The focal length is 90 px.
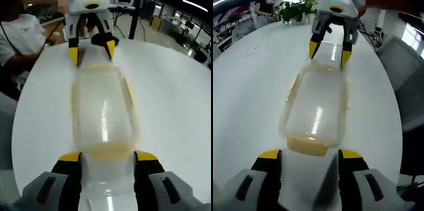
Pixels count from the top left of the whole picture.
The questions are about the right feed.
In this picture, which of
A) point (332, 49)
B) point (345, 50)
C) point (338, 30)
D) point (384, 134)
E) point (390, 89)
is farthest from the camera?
point (338, 30)

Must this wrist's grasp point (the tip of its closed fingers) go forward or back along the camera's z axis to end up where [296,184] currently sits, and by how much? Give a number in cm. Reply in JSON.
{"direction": "back", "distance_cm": 2.2}

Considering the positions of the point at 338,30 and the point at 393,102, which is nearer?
the point at 393,102

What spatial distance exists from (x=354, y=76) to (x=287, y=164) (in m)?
0.238

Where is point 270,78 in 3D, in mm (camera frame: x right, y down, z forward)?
(-120, -69, 205)

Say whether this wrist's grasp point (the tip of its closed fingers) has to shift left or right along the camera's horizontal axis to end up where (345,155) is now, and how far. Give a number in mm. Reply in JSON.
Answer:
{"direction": "right", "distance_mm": 39}

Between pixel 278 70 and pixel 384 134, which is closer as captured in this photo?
pixel 384 134

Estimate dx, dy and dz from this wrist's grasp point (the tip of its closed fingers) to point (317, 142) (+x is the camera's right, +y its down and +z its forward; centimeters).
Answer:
(0.6, 0.7, 1.4)

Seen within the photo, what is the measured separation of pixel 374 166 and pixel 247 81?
363 mm

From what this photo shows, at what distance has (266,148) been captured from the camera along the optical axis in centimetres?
12.6

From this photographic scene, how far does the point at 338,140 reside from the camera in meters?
0.141

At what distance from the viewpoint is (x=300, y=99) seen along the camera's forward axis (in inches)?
6.99

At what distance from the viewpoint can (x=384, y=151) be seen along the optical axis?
0.129 metres

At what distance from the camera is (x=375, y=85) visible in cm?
21.0

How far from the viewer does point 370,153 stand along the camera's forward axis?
5.07 inches

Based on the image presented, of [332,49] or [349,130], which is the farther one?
[332,49]

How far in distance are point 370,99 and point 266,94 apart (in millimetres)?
231

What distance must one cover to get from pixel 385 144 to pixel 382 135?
0.067ft

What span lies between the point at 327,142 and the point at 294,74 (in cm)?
17.1

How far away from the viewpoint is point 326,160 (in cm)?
12.4

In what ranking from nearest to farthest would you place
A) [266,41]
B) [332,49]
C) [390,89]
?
1. [390,89]
2. [332,49]
3. [266,41]

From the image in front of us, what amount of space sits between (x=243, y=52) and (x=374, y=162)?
68.9 centimetres

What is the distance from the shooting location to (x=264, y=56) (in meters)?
0.270

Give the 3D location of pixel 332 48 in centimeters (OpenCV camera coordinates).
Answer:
(5.5, -21.4, 29.8)

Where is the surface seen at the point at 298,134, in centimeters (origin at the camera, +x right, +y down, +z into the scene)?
(-3.2, 4.7, 14.3)

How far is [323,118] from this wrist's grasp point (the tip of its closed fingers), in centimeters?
4.9

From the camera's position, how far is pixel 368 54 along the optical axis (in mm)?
305
